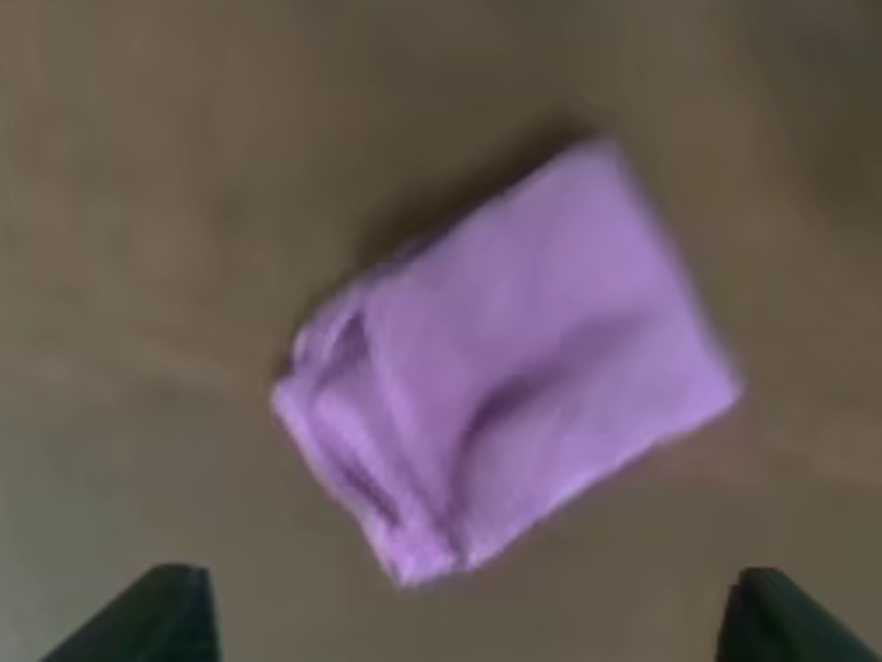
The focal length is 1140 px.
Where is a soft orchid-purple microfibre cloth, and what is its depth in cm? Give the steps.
Pixel: (512, 359)
Edges: (324, 480), (678, 262)
Size in pixels = sqrt((678 - 324)^2 + (480 - 262)^2) = 416 px
Physical size: about 16.0 cm
Depth = focal length * physical size / size in pixels = 1140 * 16.0 / 416 = 43.8 cm
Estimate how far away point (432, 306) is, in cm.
41.6
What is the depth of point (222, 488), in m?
0.412
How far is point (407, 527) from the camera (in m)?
0.419
